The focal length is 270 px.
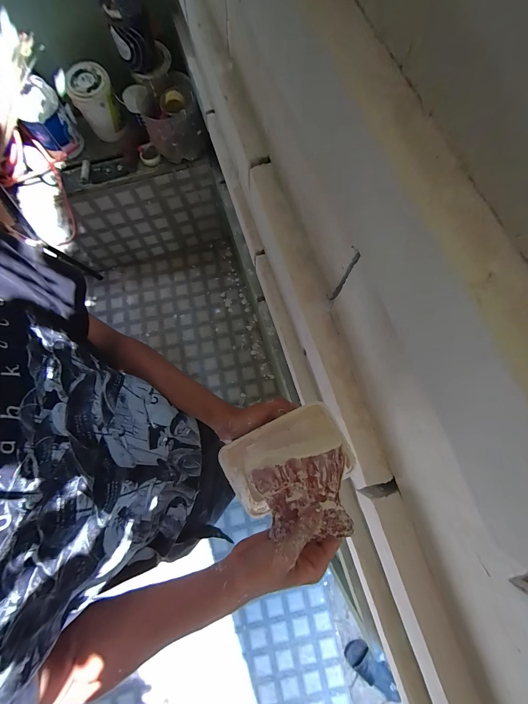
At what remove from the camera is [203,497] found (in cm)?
48.2

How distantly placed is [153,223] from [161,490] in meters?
1.46

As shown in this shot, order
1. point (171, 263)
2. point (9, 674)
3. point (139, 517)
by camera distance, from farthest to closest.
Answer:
1. point (171, 263)
2. point (139, 517)
3. point (9, 674)

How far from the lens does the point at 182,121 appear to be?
107.7 cm

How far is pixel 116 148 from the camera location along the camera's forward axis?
1.23 m

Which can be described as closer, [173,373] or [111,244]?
[173,373]

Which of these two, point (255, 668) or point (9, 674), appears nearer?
point (9, 674)

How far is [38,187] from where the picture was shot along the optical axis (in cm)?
114.4

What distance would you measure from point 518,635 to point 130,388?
454 millimetres

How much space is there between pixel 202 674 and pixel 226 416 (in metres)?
1.58

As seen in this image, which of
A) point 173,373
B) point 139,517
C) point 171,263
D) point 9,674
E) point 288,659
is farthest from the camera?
point 171,263

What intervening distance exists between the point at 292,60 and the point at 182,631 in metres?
0.65

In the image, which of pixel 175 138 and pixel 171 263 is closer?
pixel 175 138

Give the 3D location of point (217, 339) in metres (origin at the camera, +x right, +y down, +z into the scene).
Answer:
(-0.279, -0.071, 1.608)

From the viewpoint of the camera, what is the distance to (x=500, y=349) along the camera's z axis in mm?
145

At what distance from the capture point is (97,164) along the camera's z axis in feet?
3.89

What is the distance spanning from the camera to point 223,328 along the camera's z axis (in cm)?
163.3

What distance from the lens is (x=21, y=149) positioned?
1120 mm

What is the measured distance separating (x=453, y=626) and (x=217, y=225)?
1.80 metres

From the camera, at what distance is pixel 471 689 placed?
0.998 ft

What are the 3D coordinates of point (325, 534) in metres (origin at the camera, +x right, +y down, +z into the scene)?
(0.070, 0.210, 0.308)

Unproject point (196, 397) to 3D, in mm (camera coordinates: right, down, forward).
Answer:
(-107, 72, 425)

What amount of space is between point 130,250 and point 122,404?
4.995ft
